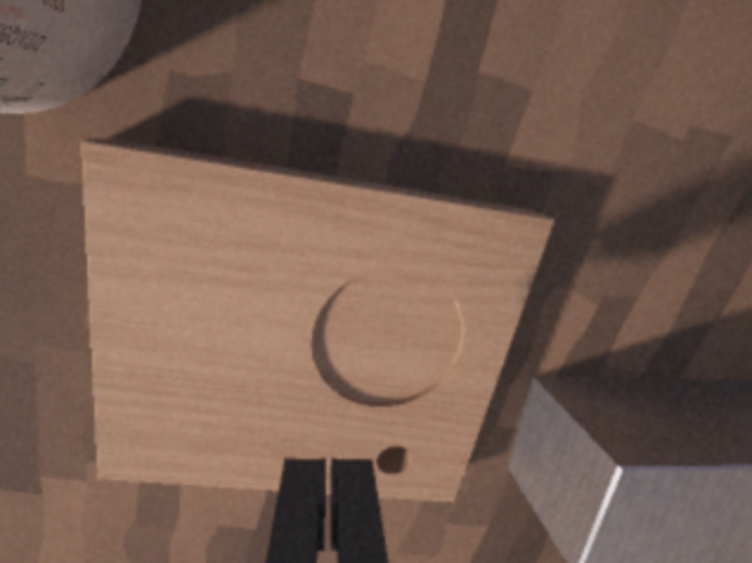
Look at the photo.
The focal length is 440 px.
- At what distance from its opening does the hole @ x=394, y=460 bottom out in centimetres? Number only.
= 1.2
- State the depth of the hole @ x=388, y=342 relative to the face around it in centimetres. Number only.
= 0.3
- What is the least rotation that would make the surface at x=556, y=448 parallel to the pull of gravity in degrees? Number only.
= 0
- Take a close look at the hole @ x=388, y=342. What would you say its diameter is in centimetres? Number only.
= 5.0
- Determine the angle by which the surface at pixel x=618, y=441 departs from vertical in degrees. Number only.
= 0
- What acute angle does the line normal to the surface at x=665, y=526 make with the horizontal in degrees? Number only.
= 90
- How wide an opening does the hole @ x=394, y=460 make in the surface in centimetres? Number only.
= 1.3
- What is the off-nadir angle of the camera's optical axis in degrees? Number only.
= 21
